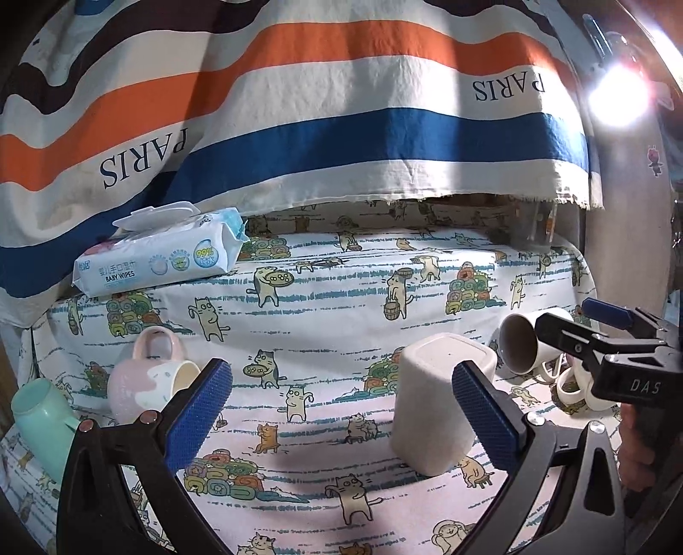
measured depth of the beige square cup @ (440, 406):
6.0 inches
distance camera to the striped cloth @ (342, 128):
10.6 inches
the pink-and-cream mug @ (145, 380) range from camera:
7.0 inches
the point at (256, 194) distance to camera:
11.9 inches
